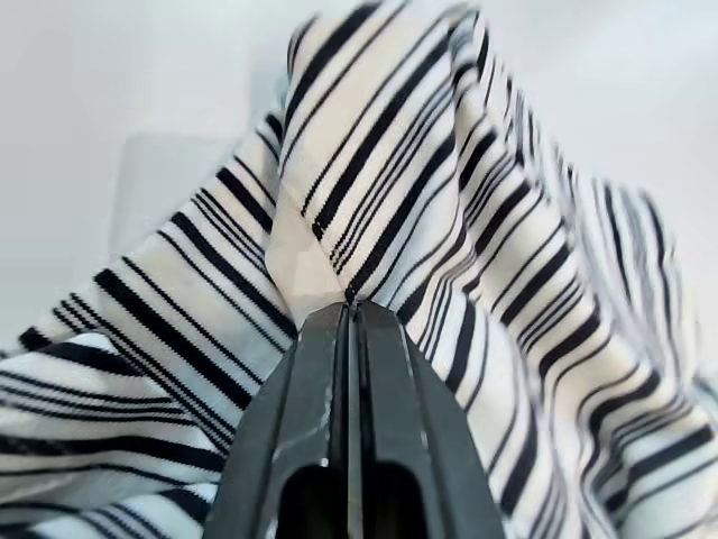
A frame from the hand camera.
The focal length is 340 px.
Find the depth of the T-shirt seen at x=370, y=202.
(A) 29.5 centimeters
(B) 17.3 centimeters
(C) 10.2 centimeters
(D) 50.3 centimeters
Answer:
C
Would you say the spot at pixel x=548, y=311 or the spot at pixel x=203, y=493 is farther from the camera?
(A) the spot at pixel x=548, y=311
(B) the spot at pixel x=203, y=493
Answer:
A
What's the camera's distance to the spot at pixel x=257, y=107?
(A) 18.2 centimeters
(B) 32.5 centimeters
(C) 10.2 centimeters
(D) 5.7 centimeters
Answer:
C
